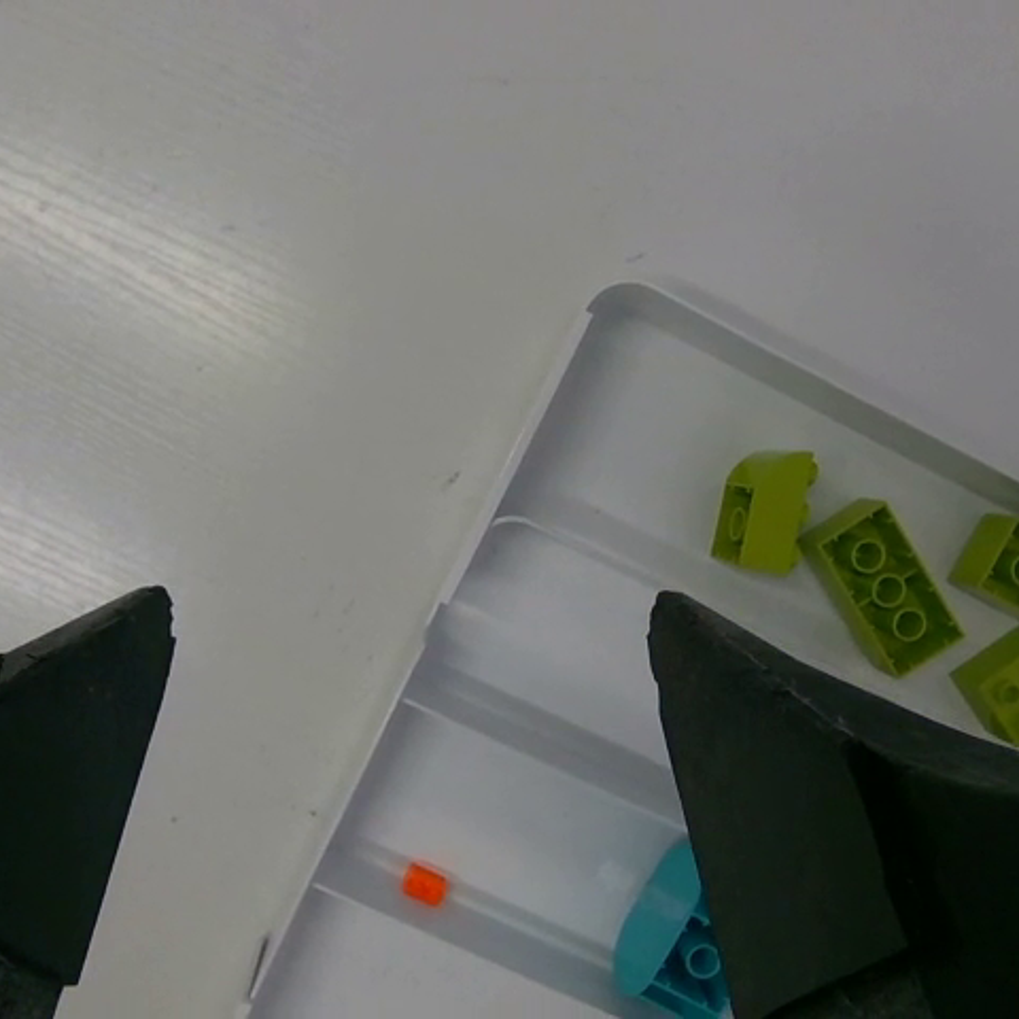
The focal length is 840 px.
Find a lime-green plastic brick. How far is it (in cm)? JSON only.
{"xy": [871, 572], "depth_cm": 32.0}
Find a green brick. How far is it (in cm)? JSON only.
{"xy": [1017, 567], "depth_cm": 32.7}
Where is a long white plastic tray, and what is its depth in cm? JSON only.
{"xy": [516, 773], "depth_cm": 34.4}
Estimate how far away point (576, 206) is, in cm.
33.2
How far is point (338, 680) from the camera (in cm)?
34.4
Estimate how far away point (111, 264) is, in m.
0.331
